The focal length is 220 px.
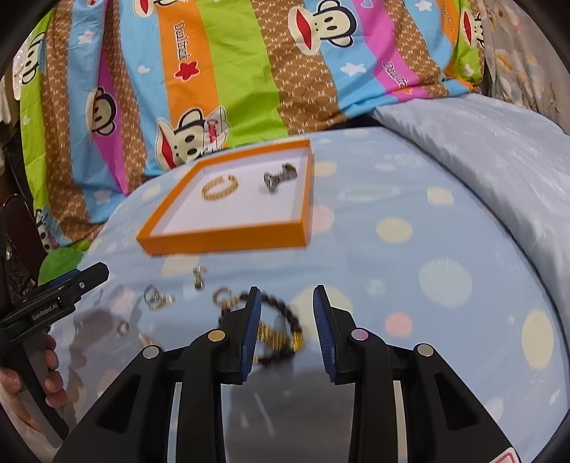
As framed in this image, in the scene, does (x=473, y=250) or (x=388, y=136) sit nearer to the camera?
(x=473, y=250)

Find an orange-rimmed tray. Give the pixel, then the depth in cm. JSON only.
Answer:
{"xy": [228, 239], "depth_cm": 20.4}

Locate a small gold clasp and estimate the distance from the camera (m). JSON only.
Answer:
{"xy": [200, 277], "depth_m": 0.200}

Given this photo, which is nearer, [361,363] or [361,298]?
[361,363]

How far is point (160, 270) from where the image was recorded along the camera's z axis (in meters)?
0.226

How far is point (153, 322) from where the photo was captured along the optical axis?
17.7 centimetres

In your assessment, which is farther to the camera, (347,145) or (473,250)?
(347,145)

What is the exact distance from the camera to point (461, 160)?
0.205m

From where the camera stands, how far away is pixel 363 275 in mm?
166

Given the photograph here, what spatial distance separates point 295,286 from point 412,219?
133mm

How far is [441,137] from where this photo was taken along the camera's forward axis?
25.1 cm

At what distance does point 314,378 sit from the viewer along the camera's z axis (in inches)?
4.73

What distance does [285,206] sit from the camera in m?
0.256

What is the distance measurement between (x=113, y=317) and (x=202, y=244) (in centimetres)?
14.8

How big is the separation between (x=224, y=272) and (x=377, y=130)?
40.1 centimetres

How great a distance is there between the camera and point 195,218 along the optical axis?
0.930ft

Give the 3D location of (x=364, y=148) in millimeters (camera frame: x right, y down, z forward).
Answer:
(130, -153, 330)

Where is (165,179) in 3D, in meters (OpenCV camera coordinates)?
(-0.274, -0.137, 0.436)

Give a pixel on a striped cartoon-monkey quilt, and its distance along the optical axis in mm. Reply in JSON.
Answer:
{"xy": [232, 71], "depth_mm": 429}

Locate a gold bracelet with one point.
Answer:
(220, 188)

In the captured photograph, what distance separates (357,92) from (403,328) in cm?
51.3

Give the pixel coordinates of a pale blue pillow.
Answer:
(499, 171)
